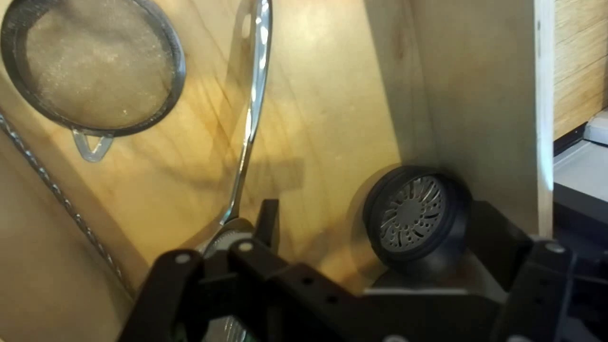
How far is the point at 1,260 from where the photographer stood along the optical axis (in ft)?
0.438

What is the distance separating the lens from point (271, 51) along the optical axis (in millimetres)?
203

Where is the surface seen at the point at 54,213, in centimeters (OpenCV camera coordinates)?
(-13.3, 2.1, 18.4)

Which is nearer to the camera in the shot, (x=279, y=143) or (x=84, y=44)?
(x=84, y=44)

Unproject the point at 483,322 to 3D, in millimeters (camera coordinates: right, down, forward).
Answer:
(43, 37, 85)

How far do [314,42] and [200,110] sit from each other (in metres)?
0.079

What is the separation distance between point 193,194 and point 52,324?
94mm

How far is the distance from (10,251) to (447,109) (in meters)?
0.252

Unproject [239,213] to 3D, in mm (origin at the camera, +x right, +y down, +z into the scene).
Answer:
(-45, 27, 233)

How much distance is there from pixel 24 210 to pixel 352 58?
0.639 ft

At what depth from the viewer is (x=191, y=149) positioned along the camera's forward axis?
8.07 inches

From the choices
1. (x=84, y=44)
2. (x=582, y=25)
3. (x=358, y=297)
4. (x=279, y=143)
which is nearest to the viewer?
(x=358, y=297)

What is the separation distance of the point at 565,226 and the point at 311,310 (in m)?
0.242

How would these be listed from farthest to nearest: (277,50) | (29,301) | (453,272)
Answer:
(453,272)
(277,50)
(29,301)

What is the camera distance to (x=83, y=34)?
166 millimetres

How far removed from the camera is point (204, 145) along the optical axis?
8.15 inches

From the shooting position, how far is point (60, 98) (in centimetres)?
17.1

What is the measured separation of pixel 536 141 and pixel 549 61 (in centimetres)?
4.2

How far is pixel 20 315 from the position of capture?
0.427 feet

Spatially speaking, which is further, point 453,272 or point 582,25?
point 582,25

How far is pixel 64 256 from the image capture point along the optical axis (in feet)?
0.571

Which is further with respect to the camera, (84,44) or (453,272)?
(453,272)

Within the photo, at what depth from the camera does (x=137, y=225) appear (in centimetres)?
20.9
